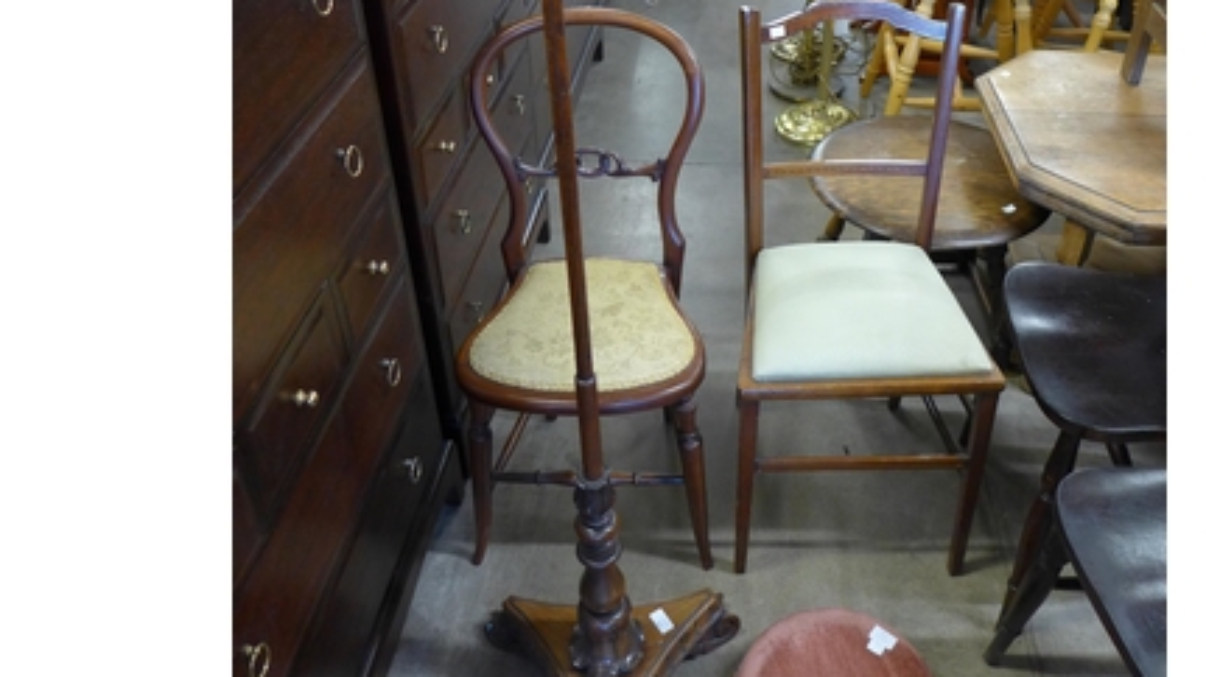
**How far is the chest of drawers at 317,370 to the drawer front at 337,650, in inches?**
About 13.6 inches, straight-line.

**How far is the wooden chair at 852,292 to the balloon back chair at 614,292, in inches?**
About 12.7 inches, straight-line.

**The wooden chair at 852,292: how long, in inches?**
Best guess, 30.2 inches.

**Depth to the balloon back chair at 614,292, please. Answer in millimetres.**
It's about 1593 millimetres away.

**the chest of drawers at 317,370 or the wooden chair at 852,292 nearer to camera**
The chest of drawers sits closer.

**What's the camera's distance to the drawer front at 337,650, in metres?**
I'd say 1.322 metres.

